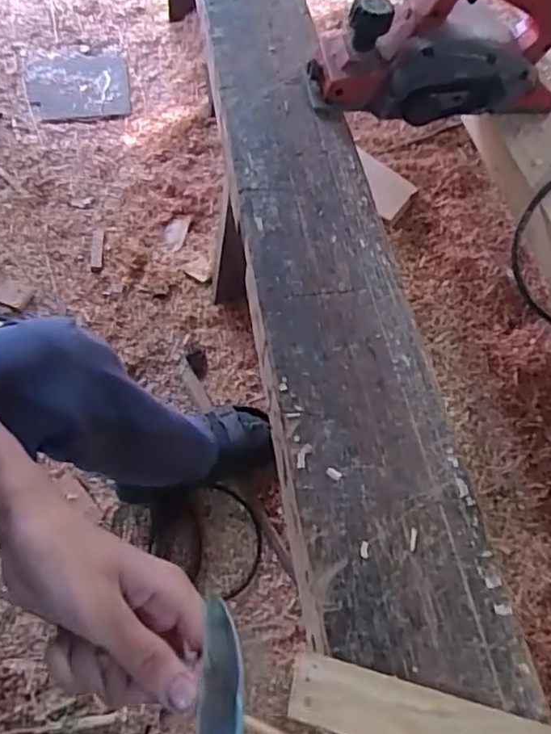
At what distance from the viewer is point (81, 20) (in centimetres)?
148.9

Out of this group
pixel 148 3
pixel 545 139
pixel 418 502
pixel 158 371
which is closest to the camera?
pixel 418 502

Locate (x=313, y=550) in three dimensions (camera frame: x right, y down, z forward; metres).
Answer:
(0.025, 0.121, 0.399)

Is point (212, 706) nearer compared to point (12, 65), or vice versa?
point (212, 706)

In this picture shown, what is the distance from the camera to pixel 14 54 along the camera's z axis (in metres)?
1.374

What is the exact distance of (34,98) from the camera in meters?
1.327

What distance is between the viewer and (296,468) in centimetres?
42.1

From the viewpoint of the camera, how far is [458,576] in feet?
1.329

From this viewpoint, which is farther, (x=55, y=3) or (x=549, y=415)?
(x=55, y=3)

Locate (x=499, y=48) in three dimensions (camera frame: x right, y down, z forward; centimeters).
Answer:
(22.4, -31.9, 57.9)

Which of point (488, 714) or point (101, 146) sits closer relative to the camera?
point (488, 714)

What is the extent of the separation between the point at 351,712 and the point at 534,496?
614mm

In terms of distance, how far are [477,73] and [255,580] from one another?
71.4 cm

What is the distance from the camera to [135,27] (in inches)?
57.29

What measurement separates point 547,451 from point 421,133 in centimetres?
67.0

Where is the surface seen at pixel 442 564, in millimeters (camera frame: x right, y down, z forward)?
(110, 130, 407)

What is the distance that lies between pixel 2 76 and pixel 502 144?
125.1 centimetres

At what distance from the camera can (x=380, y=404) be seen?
45.5 cm

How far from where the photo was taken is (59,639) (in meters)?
0.303

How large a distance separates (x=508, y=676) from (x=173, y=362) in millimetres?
763

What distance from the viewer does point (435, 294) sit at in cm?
96.2

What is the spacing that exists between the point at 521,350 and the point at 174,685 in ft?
2.518

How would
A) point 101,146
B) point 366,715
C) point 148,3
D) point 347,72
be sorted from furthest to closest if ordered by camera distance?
1. point 148,3
2. point 101,146
3. point 347,72
4. point 366,715
